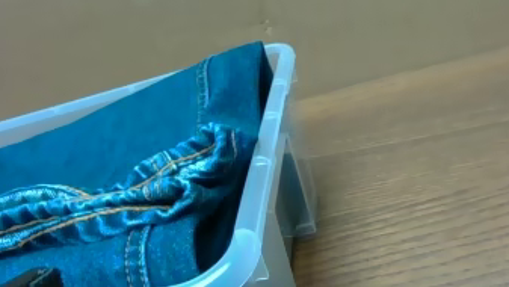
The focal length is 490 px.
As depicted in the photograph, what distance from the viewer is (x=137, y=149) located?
0.36 metres

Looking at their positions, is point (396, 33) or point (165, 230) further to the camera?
point (396, 33)

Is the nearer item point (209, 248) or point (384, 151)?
point (209, 248)

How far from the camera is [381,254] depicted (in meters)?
0.36

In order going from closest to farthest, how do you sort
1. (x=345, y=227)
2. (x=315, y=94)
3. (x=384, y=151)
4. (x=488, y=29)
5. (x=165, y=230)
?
(x=165, y=230)
(x=345, y=227)
(x=384, y=151)
(x=488, y=29)
(x=315, y=94)

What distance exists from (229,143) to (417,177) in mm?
224

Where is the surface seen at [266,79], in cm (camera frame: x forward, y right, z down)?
(37.1, 1.0, -4.9)

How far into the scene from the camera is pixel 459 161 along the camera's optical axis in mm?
414

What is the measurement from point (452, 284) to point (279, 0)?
1.304 ft

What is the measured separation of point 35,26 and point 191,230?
20.87 inches

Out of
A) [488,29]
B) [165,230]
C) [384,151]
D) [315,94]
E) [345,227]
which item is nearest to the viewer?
[165,230]

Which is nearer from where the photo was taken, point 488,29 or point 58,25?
point 488,29

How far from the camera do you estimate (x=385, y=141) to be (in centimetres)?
48.6

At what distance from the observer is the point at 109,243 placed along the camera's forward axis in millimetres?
238

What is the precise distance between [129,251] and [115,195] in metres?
0.03

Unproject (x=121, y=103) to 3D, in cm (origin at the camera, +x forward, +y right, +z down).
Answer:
(42.4, -11.2, -3.4)

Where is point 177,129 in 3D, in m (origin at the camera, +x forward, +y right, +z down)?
(0.359, -0.055, -0.011)

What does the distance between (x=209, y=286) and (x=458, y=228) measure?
0.23m

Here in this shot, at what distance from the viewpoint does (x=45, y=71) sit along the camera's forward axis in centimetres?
68.5

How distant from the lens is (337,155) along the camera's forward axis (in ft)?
1.62

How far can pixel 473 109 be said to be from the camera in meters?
0.48

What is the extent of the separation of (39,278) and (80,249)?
0.519ft

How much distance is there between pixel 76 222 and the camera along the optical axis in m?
0.25
